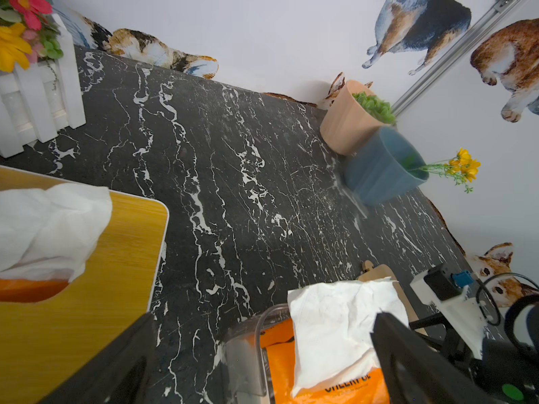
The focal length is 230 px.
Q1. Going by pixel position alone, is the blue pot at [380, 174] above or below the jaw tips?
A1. above

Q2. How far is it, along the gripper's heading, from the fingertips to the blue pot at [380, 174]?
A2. 351 millimeters

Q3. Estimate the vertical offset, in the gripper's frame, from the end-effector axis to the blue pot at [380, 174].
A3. down 74 millimeters

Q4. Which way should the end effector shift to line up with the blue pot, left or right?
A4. right

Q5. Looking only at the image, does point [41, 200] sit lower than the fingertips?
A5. no

